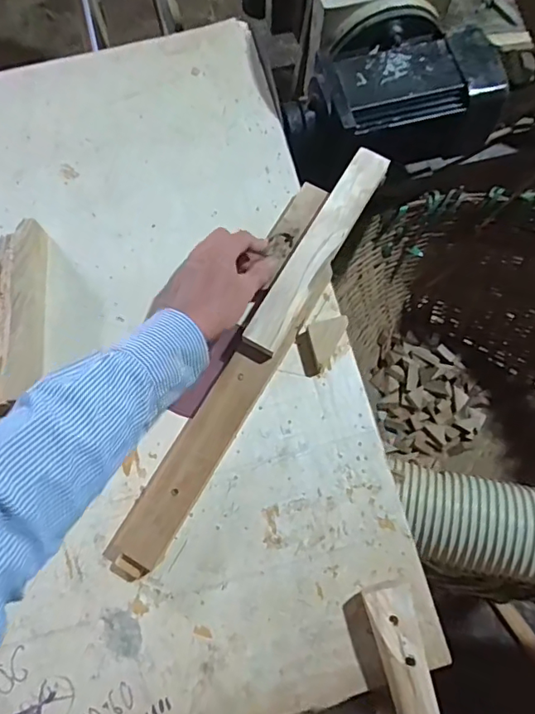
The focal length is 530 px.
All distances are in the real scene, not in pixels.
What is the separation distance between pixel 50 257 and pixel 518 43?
38.78 inches

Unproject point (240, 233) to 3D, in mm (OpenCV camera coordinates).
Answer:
(-29, -134, 573)

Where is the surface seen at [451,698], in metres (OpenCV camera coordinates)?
(0.489, 0.907, 1.394)

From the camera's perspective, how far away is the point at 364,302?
1.360 metres

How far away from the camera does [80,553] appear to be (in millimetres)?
530

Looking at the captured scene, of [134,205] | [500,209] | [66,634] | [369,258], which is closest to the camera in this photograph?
[66,634]

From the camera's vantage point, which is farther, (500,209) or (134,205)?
(500,209)

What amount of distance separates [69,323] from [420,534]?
76.5 centimetres

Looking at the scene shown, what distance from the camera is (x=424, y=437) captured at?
4.569ft

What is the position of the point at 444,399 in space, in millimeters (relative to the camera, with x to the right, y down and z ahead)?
(481, 116, 1428)

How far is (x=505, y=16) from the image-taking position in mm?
1116

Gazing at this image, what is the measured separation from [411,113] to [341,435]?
49.4cm

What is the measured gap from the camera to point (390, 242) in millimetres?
1228

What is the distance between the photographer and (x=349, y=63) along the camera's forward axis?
766 mm

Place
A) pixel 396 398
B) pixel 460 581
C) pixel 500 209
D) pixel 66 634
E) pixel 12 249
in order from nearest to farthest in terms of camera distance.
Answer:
pixel 66 634 < pixel 12 249 < pixel 460 581 < pixel 500 209 < pixel 396 398

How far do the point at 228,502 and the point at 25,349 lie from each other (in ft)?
0.898

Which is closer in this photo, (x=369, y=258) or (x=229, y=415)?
(x=229, y=415)

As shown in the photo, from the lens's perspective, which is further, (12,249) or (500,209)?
(500,209)

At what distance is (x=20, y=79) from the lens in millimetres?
699

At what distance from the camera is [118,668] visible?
0.504 m

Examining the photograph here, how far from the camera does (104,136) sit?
2.190ft

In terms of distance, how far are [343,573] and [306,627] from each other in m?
0.062

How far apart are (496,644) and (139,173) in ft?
4.573
